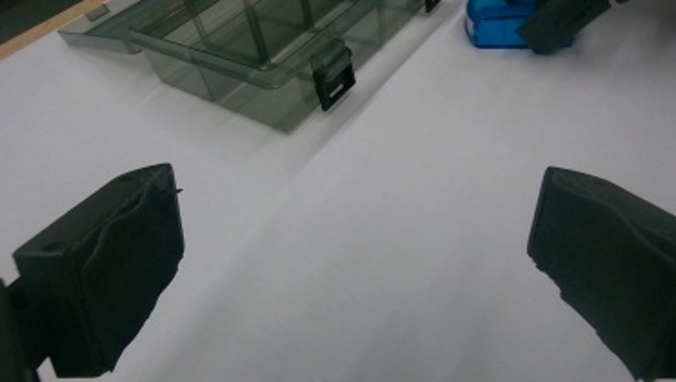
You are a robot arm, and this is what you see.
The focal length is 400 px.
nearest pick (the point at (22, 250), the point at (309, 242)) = the point at (22, 250)
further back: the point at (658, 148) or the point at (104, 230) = the point at (658, 148)
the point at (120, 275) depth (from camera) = 71 millimetres
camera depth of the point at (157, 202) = 84 millimetres
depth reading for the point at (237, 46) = 293 millimetres
